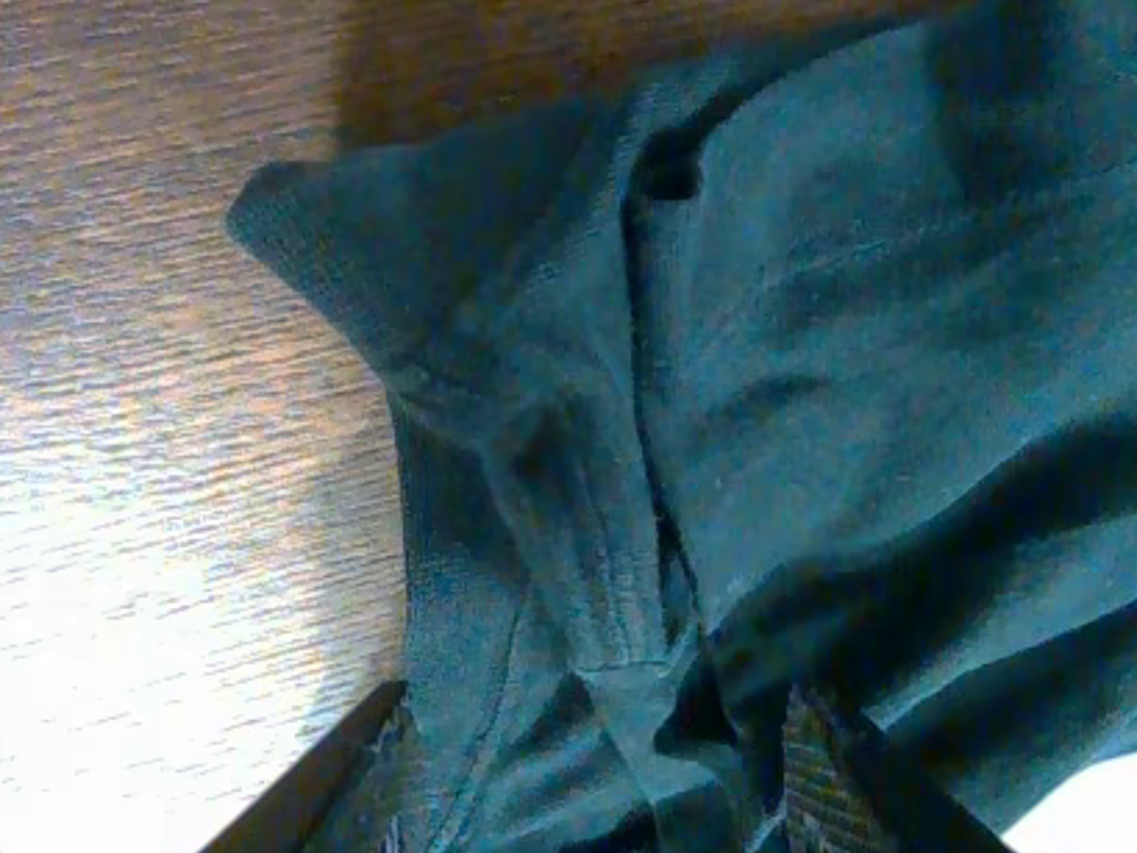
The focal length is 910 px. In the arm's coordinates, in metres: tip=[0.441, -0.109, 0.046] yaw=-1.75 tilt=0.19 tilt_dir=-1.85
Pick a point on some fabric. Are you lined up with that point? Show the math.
Fabric: pixel (927, 345)
Where the gripper would land: (549, 500)
Offset right in the image ~ 0.059 m
Offset up in the image ~ 0.020 m
Image right, in the arm's axes = (cos(yaw), sin(yaw)) = (cos(-1.75), sin(-1.75)) = (-0.178, -0.984)
Image up, in the arm's axes = (-sin(yaw), cos(yaw)) = (0.984, -0.178)
Move = offset right * image right + offset up * image up = 0.059 * (-0.178, -0.984) + 0.020 * (0.984, -0.178) = (0.009, -0.062) m
Goal = tip + move = (0.441, -0.109) + (0.009, -0.062) = (0.450, -0.171) m
Length of the move = sqrt(0.009**2 + (-0.062)**2) = 0.063 m
Lined up (within 0.02 m)? 0.063 >= 0.02, so no
